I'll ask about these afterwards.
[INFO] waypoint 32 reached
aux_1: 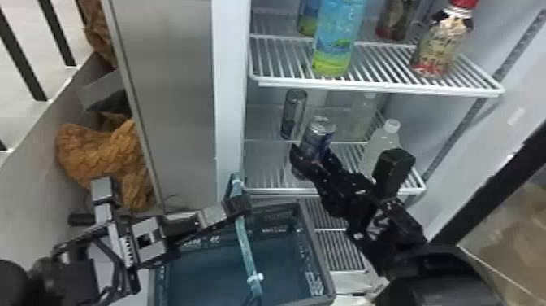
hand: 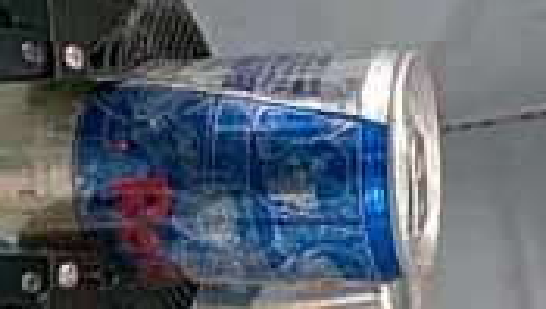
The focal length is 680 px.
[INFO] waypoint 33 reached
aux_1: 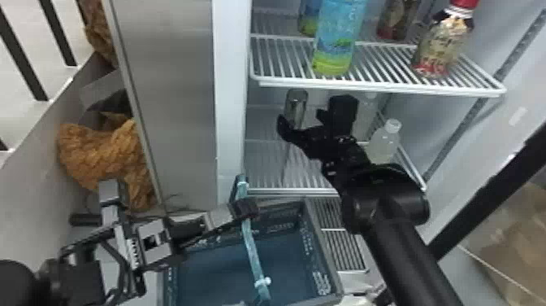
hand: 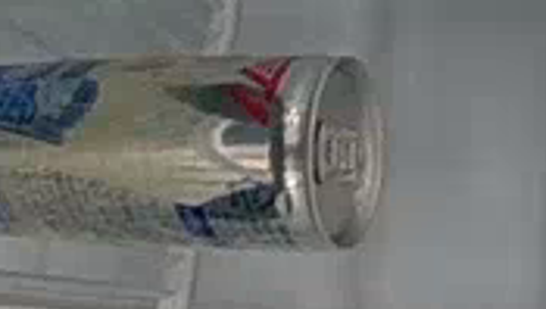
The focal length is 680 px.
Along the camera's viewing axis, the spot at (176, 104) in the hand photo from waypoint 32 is 14.9 cm out.
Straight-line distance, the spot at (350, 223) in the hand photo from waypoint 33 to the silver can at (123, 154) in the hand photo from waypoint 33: 6.0 cm.
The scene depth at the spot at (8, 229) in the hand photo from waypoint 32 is 15.9 cm.
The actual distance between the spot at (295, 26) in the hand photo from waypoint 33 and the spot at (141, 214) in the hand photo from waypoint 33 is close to 22.1 cm.
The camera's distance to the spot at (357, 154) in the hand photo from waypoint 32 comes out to 13.2 cm.
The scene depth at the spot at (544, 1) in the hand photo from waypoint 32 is 33.6 cm.
